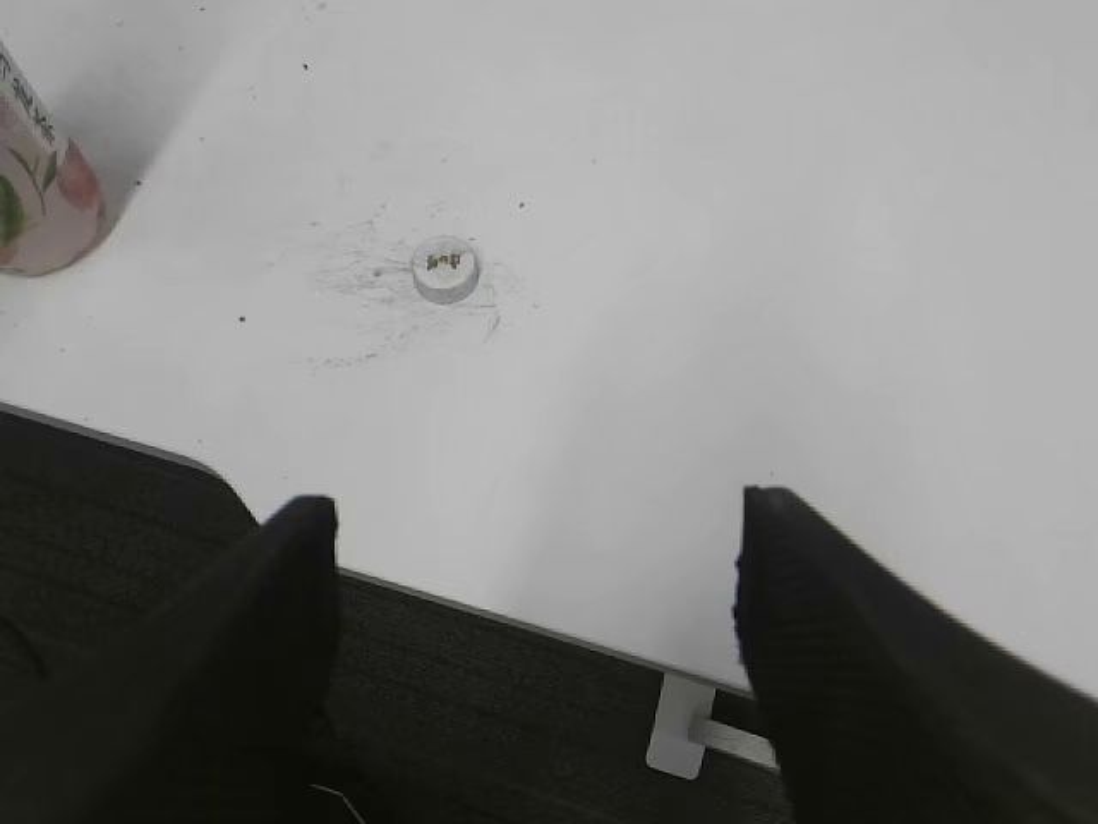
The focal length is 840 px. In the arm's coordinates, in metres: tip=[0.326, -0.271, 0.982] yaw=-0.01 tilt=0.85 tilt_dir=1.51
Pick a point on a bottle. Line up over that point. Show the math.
Bottle: at (52, 196)
Spot straight below the gripper: (479, 741)
Offset right in the image ≈ -0.188 m
Offset up in the image ≈ 0.191 m
Image right, in the arm's axes = (cos(yaw), sin(yaw)) = (cos(-0.01), sin(-0.01)) = (1.000, -0.010)
Image up, in the arm's axes = (-sin(yaw), cos(yaw)) = (0.010, 1.000)
Move = offset right × image right + offset up × image up = -0.188 × (1.000, -0.010) + 0.191 × (0.010, 1.000) = (-0.186, 0.193) m
New position = tip + move = (0.326, -0.271) + (-0.186, 0.193) = (0.140, -0.078) m
Distance to move = √((-0.186)² + 0.193²) = 0.268 m
Lined up before the move (within 0.02 m)? 0.268 ≥ 0.02, so no
